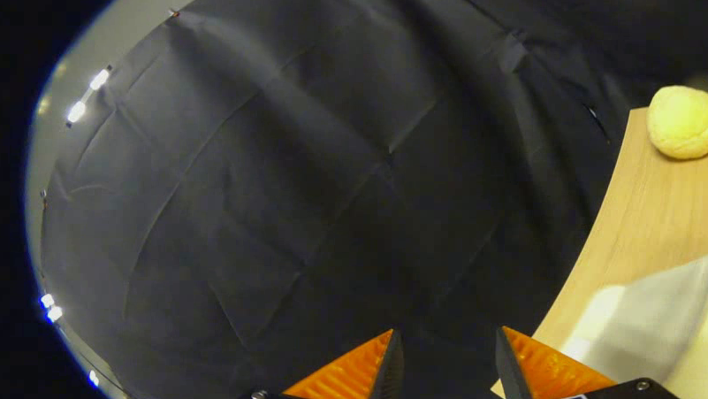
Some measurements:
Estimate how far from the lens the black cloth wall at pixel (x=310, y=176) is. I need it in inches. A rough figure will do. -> 30
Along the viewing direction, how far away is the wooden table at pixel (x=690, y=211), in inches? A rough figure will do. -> 9
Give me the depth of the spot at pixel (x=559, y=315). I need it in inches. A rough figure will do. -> 15
